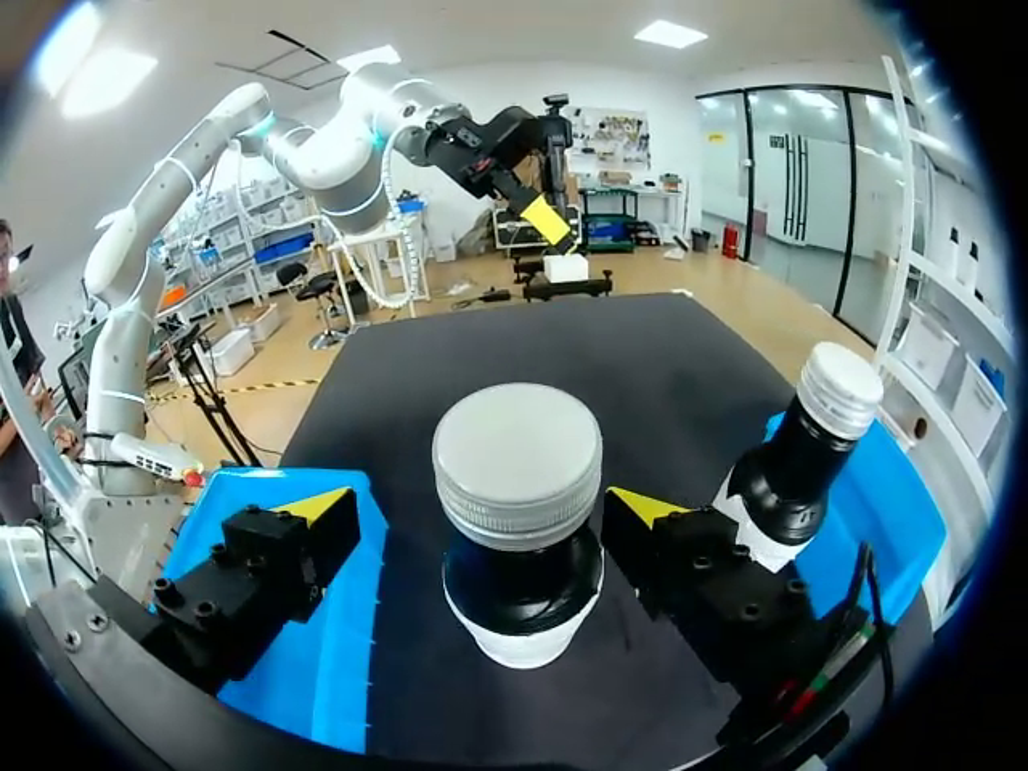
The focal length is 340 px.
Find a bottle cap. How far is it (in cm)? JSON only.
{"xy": [519, 445], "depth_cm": 7.3}
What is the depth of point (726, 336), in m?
0.47
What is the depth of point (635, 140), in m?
3.29
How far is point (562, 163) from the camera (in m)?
1.99
